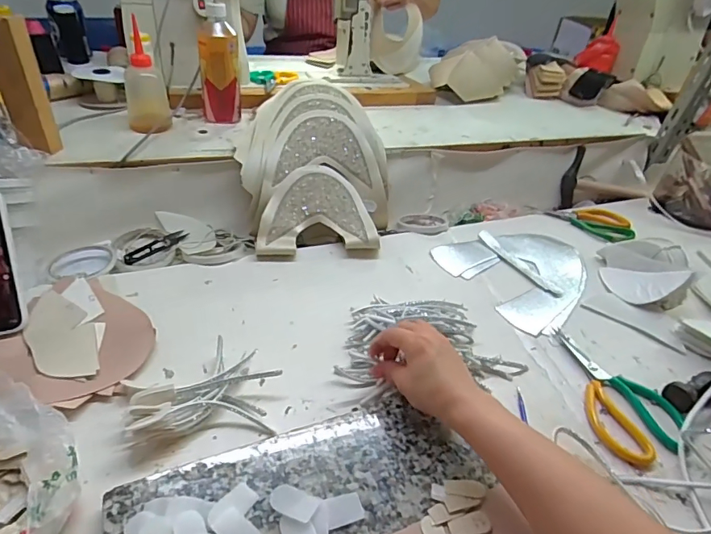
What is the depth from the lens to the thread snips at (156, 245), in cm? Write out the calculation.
Opposite edges: (123, 261), (188, 233)
Real size across the view ≈ 10.6 cm
Size in the image = sqrt((188 - 123)^2 + (261 - 233)^2) = 71 px
Focal length ≈ 460 px
Distance = focal length * real size / size in the image = 460 * 10.6 / 71 = 68.7 cm
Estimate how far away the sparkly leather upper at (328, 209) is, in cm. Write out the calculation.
Opposite edges: (256, 236), (379, 236)
Real size across the view ≈ 19.1 cm
Size in the image = 379 - 256 = 123 px
Distance = focal length * real size / size in the image = 460 * 19.1 / 123 = 71.4 cm
